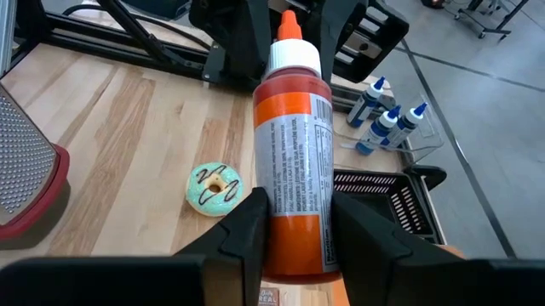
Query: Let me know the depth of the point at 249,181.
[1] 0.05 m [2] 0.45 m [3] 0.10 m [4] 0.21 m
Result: [2] 0.45 m
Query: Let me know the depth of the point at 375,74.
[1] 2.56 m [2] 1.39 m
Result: [1] 2.56 m
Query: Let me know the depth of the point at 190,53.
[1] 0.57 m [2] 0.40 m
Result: [1] 0.57 m
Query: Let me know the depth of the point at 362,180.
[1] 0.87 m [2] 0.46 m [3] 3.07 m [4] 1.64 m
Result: [2] 0.46 m
